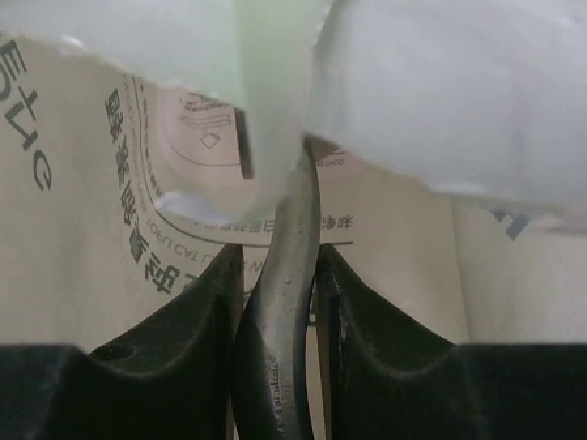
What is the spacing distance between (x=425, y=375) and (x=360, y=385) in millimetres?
24

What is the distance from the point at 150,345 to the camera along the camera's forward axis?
7.8 centimetres

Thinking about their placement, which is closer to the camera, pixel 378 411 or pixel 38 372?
pixel 38 372

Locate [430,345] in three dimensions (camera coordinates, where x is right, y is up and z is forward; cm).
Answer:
(2.1, -1.9, 7.9)

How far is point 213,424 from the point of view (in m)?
0.085

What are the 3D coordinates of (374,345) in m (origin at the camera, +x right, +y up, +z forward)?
(0.012, -0.019, 0.078)

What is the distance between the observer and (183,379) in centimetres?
6.3

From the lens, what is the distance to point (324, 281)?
11.7 centimetres

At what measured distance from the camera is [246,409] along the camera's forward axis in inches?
4.02

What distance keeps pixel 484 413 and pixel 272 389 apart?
0.071 metres

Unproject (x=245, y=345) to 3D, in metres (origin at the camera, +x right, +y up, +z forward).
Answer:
(-0.010, -0.026, 0.107)

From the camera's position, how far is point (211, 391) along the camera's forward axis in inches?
3.27

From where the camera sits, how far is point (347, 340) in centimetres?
8.4

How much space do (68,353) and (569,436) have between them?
35 mm

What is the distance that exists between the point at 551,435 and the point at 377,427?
0.028m

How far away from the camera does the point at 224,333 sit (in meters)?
0.099

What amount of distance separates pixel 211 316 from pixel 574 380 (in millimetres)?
68

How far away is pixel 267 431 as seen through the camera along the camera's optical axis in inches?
3.90
